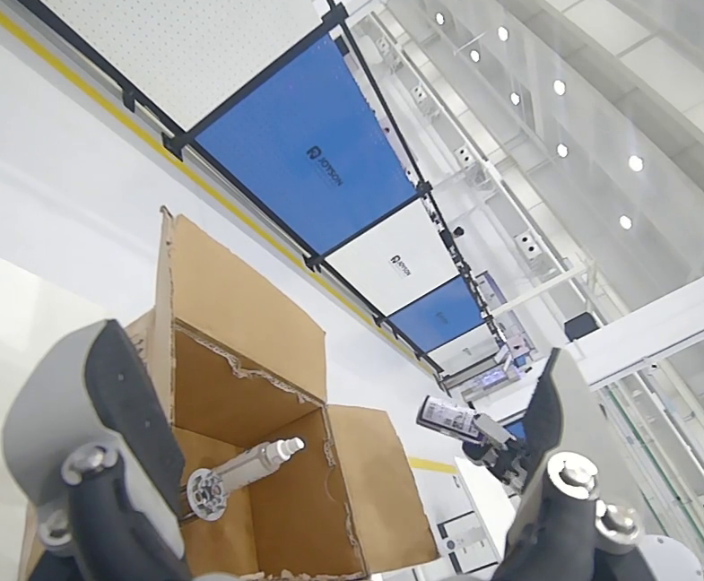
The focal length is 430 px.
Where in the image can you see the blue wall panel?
(315, 163)

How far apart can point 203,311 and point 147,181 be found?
72.96 inches

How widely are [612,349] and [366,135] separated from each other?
13.042ft

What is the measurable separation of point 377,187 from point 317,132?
653 millimetres

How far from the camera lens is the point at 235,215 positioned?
2725 mm

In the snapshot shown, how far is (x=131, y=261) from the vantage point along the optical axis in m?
1.619

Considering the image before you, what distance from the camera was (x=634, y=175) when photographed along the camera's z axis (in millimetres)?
5731

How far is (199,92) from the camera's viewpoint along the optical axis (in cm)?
224.9

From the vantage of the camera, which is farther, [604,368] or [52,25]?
[604,368]

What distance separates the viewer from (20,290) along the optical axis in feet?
1.498

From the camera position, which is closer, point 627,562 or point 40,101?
point 627,562

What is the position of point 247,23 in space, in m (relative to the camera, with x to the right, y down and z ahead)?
(-0.498, -1.261, 2.093)

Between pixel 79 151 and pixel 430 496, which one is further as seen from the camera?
pixel 430 496

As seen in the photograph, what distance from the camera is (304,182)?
2894 millimetres

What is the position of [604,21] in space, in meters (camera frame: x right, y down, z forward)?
(3.079, -3.305, 5.429)

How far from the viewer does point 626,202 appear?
20.418ft

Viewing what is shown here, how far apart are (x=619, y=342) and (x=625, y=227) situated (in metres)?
2.269

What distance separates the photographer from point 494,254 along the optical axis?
687.8 centimetres
